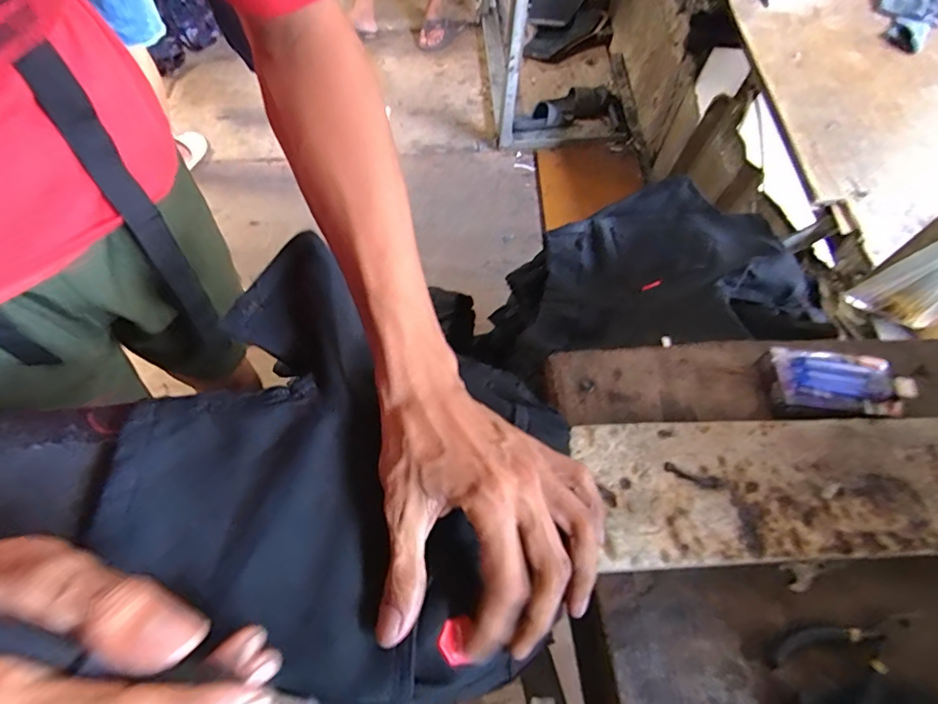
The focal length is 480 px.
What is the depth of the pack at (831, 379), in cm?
37.7
